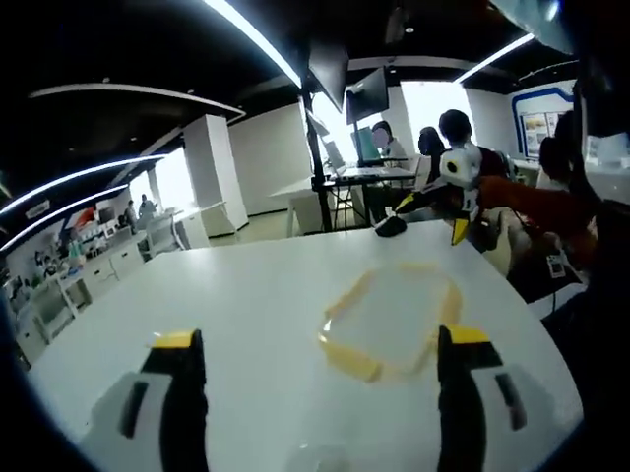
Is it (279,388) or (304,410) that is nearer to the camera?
(304,410)

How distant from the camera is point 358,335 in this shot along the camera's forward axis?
1.169 feet

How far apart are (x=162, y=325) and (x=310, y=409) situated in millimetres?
485

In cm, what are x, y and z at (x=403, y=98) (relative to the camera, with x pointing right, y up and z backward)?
(162.3, 263.4, -310.9)

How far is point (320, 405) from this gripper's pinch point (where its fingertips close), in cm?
17.4

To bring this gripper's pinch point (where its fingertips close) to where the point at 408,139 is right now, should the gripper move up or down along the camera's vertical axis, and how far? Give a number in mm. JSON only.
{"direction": "up", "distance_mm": 1928}

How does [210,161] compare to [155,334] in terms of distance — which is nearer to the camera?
[155,334]

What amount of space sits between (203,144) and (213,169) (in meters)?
0.576

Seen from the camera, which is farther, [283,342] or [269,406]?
[283,342]

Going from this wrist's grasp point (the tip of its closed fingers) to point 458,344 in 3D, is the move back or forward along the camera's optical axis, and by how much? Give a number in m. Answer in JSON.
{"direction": "back", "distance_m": 0.054}

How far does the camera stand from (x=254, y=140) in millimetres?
4246

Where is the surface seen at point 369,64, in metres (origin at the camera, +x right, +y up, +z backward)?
(0.731, 2.467, -2.155)

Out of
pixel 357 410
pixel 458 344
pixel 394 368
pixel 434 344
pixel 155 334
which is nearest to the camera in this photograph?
pixel 458 344

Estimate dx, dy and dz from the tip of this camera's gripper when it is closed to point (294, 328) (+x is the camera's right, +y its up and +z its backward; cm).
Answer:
(-5.0, -15.4, -29.3)

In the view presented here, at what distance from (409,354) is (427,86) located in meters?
4.382

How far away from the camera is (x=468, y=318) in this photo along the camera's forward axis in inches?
12.19

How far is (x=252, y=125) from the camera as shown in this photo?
4093 millimetres

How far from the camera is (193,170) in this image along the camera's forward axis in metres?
3.613

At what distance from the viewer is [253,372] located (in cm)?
26.7

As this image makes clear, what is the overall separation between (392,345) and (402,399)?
13.0 centimetres

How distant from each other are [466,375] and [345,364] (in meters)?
0.269

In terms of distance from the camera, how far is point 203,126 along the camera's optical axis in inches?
122.30

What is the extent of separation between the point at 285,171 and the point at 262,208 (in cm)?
111.9

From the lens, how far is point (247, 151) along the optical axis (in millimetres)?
4389

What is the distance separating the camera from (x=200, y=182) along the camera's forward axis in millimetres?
3716

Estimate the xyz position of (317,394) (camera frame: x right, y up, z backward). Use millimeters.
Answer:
(-2, -210, -213)

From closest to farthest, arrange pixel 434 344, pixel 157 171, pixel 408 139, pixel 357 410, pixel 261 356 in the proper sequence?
pixel 357 410, pixel 434 344, pixel 261 356, pixel 408 139, pixel 157 171
